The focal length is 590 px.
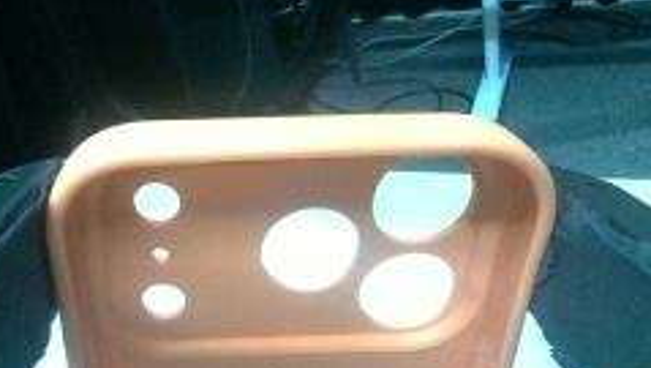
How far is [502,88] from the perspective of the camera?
1.731 metres

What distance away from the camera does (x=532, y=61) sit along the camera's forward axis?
6.097 ft

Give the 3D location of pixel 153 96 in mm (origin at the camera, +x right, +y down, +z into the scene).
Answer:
(-483, -245, 1608)

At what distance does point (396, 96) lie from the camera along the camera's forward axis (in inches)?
73.03

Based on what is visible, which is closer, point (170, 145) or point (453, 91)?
point (170, 145)

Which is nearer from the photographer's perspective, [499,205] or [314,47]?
[499,205]

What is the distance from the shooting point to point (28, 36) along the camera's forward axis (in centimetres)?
140.9

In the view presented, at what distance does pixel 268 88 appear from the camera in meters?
1.712

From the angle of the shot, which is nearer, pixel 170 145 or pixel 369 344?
pixel 170 145

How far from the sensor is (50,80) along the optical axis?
4.902 feet

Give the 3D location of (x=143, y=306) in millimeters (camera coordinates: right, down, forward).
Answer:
(-29, 20, 92)

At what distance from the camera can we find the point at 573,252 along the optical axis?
9.0 cm

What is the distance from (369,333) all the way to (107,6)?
5.036 ft

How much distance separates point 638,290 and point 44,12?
1.536 metres

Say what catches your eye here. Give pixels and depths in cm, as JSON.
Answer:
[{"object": "orange phone case", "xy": [300, 314], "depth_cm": 9.7}]

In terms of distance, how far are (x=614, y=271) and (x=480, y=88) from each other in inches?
67.87

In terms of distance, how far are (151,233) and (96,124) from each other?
1603mm

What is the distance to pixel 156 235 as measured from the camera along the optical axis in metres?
0.088
